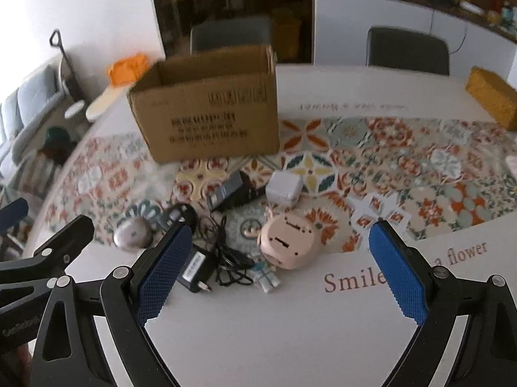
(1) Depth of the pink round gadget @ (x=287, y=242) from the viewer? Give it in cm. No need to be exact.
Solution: approximately 25 cm
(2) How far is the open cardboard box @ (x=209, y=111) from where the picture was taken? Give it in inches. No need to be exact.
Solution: approximately 13 in
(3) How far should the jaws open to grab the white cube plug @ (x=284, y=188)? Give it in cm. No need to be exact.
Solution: approximately 5 cm
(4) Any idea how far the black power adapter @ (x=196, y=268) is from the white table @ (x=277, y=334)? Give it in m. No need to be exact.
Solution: approximately 0.12 m
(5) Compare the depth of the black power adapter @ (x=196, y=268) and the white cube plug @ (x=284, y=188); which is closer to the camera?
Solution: the black power adapter
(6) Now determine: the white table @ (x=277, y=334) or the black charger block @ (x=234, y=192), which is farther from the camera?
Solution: the black charger block
